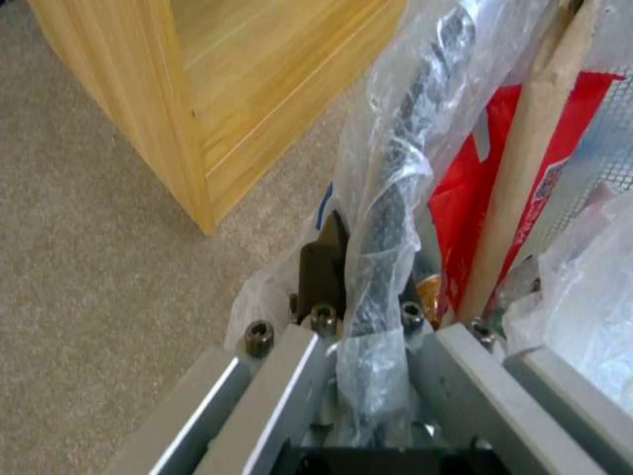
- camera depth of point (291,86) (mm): 441
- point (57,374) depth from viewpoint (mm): 355
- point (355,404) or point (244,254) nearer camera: point (355,404)
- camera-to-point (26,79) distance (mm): 501
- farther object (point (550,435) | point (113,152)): point (113,152)
